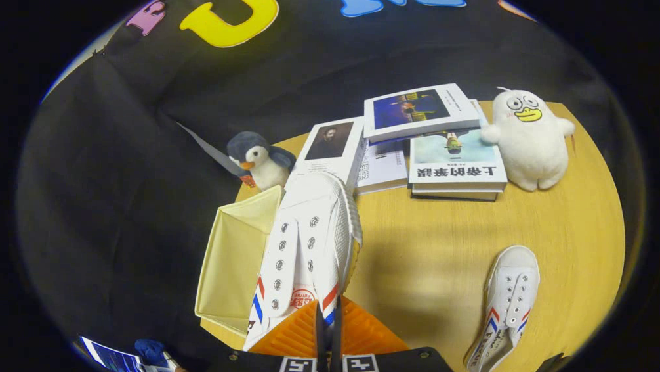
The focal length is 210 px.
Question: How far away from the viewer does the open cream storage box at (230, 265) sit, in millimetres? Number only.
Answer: 387

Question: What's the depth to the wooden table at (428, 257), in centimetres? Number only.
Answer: 32.4

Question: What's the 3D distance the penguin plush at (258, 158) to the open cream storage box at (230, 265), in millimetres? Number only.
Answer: 285

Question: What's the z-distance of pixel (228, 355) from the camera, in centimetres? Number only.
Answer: 5.1

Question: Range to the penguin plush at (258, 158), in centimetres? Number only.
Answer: 49.4

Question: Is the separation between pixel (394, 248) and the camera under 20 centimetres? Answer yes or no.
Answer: No.

